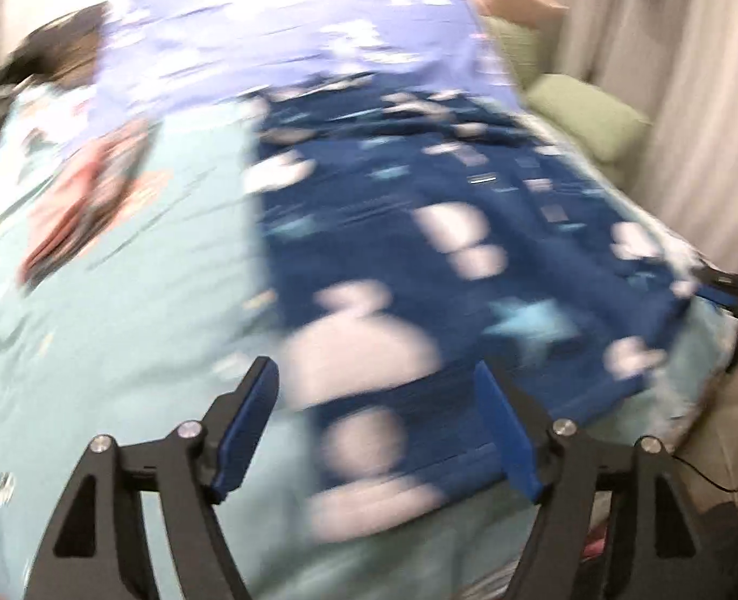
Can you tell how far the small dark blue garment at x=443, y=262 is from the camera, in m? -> 0.219 m.
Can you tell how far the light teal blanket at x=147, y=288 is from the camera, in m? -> 0.219 m.
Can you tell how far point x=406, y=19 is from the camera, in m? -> 0.889 m.
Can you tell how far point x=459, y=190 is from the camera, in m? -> 0.286 m.
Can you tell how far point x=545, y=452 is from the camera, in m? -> 0.065 m.
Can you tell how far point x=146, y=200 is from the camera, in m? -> 0.302 m.
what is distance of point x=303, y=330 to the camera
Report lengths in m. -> 0.175 m.
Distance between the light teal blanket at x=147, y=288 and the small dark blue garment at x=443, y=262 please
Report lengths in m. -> 0.225 m.
